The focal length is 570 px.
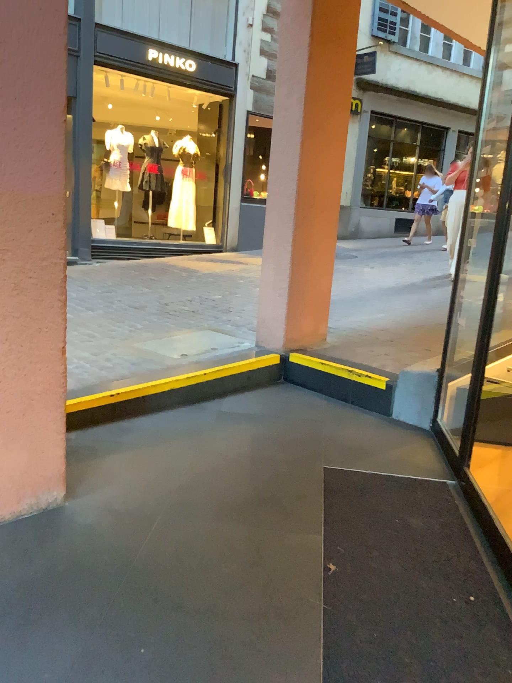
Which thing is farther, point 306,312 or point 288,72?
point 306,312

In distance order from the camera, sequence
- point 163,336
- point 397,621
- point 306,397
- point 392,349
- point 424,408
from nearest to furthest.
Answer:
1. point 397,621
2. point 424,408
3. point 306,397
4. point 392,349
5. point 163,336

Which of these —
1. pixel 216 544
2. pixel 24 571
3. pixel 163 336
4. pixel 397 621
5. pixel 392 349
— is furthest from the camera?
pixel 163 336

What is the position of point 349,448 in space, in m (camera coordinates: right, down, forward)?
(0.47, 0.57, 2.85)

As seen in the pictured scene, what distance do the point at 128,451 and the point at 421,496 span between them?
4.31 ft

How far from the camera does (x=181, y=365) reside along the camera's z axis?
3607 mm

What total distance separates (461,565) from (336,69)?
10.0 feet

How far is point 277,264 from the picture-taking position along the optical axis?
3967mm

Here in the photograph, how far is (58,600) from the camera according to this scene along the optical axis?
63.5 inches

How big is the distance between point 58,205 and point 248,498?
1303 mm

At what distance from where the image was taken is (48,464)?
2051 mm

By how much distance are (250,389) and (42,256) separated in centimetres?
199

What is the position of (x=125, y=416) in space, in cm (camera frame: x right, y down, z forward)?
(-69, 43, 302)

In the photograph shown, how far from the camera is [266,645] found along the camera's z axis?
1.50 m

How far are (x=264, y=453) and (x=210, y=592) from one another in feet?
3.48

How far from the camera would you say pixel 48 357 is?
1.96 m

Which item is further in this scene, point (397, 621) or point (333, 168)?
point (333, 168)

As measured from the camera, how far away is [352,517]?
2186mm

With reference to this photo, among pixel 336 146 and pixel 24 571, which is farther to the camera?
pixel 336 146

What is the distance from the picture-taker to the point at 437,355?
12.5 feet

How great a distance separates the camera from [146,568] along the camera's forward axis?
1782 millimetres

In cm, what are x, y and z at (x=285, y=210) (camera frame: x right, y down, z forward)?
(20, -83, 385)

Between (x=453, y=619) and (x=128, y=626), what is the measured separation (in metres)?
0.92
